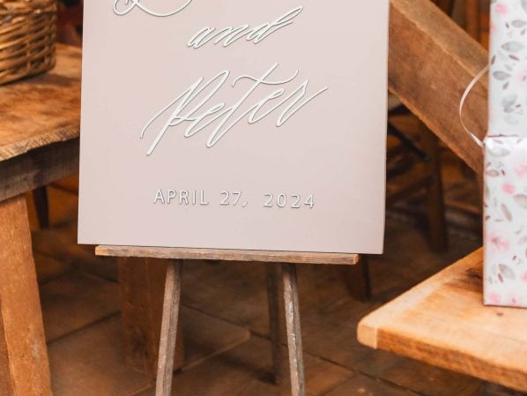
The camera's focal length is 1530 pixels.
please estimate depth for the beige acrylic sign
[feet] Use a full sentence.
From the lens, the beige acrylic sign is about 7.5 feet away.
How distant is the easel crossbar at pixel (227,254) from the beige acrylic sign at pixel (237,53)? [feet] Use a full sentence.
Going straight from the beige acrylic sign at pixel (237,53) to the easel crossbar at pixel (227,254) covers 1.0 feet.
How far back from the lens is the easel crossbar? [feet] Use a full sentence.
The camera sees the easel crossbar at a depth of 7.5 feet.
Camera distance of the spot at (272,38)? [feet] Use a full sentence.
The depth of the spot at (272,38) is 7.4 feet.
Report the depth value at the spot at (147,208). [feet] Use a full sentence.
Relative to the camera, the spot at (147,208) sits at a depth of 7.5 feet.
